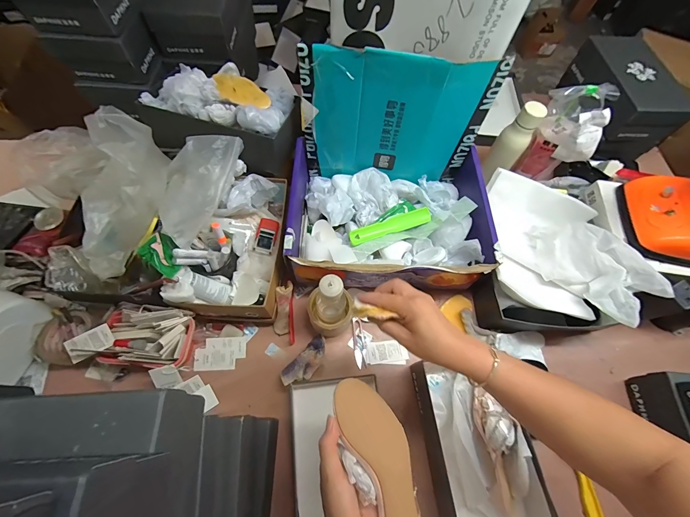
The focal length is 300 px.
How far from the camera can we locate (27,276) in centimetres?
65.2

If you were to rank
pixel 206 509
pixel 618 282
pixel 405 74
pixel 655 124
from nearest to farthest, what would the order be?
pixel 206 509 < pixel 405 74 < pixel 618 282 < pixel 655 124

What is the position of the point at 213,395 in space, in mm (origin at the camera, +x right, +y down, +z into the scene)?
(-249, 260, 570)

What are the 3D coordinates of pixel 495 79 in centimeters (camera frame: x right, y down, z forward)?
(25.9, -30.8, 51.8)

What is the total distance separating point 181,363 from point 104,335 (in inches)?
5.88

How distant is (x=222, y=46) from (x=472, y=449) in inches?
37.88

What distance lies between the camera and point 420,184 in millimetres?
719

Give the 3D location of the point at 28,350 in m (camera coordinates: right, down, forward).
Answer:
(-0.581, 0.169, 0.553)

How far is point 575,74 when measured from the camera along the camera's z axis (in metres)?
0.87

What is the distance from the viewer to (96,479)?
14.8 cm

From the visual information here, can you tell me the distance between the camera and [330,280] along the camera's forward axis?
0.49 metres

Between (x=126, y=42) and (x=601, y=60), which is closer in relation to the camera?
(x=126, y=42)

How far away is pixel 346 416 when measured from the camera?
390mm

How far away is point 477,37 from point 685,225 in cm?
53.1

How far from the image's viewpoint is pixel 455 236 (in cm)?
60.2

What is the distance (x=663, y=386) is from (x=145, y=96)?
44.23 inches

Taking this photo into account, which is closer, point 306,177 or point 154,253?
point 154,253

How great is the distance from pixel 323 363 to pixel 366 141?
476 millimetres

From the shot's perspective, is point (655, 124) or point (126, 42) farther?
point (655, 124)

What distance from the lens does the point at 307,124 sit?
629 millimetres

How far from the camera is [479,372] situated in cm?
34.0

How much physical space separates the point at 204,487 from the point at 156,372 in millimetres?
310

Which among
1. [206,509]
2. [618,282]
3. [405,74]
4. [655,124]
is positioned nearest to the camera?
[206,509]
